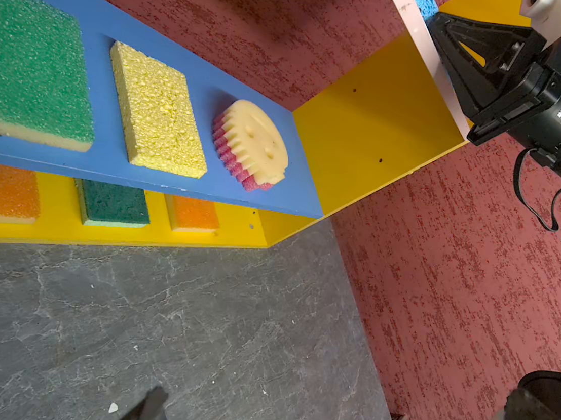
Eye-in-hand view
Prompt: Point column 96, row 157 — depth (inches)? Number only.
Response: 12.3

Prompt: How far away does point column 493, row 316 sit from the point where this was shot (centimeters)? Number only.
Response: 70.4

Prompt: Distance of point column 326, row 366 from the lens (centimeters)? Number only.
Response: 65.9

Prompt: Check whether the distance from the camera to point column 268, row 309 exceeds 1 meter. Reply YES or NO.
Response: NO

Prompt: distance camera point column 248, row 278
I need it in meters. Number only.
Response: 0.601

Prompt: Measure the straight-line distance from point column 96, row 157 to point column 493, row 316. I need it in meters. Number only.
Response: 0.791

